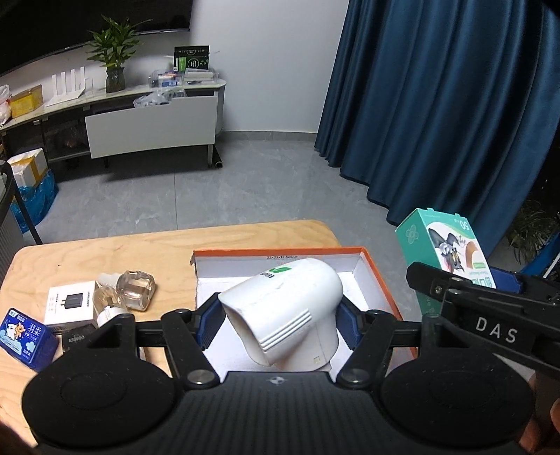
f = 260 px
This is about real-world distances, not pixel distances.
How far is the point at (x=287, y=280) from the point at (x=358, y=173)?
1.46 meters

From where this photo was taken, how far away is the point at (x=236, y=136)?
1.64 meters

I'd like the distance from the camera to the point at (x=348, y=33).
1.14 meters

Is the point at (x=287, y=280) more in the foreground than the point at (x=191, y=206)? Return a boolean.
true

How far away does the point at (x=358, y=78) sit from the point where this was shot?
1.21 meters

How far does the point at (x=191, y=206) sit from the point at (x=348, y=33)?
1.32 meters

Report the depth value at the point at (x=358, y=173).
1.44 meters

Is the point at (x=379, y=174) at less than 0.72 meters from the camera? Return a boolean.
false

